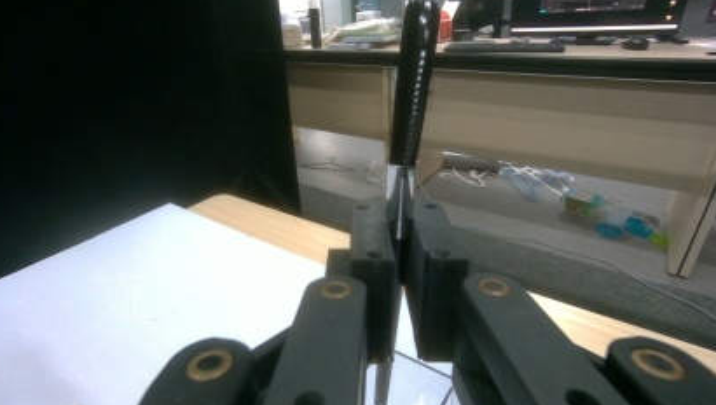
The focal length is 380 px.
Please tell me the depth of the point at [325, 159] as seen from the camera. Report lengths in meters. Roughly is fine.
2.47 m

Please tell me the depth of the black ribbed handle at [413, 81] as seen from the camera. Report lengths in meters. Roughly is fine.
0.08 m

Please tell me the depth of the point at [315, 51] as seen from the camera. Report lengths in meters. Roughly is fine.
1.24 m

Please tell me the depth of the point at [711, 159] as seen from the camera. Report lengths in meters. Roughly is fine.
1.17 m

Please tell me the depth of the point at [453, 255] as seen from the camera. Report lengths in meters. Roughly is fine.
0.08 m

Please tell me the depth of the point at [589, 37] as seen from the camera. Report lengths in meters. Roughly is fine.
1.51 m

